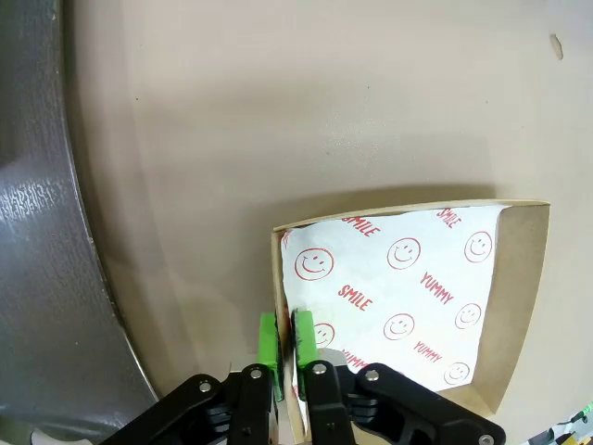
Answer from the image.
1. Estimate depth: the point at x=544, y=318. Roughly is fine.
It's roughly 7 inches from the lens.
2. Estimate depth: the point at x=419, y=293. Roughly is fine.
It's roughly 6 inches from the lens.
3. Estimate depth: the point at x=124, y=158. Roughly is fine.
It's roughly 6 inches from the lens.
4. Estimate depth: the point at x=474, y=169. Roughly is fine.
It's roughly 6 inches from the lens.
